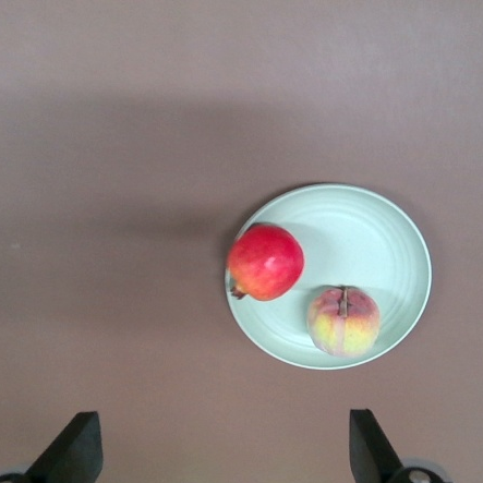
- Does the end effector need a leftward or rightward shift to align with the plate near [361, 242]?
- Right
- If we only count the gripper's forward direction, how far is the plate from the fingertips?
- Around 31.2 cm
- how far up or down should you move the gripper, in its own frame, to line up on the plate?
- Up by 4.7 cm
